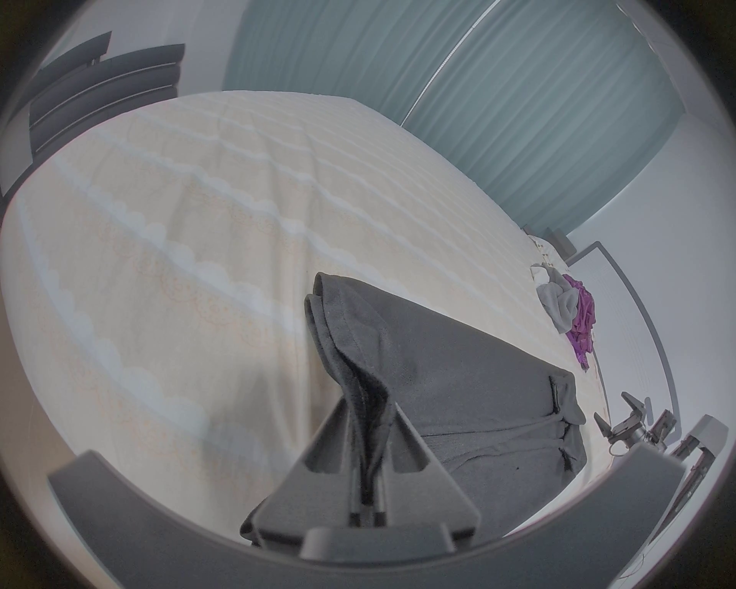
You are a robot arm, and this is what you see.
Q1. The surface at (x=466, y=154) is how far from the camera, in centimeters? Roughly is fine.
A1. Roughly 115 centimeters from the viewpoint.

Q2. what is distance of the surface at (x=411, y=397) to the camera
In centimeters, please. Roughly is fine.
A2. Approximately 13 centimeters.

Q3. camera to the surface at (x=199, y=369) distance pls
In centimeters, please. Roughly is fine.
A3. Somewhere near 8 centimeters.

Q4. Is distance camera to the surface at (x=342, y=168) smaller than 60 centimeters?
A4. yes

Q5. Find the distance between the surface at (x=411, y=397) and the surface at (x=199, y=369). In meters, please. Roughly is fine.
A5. Somewhere around 0.13 meters.

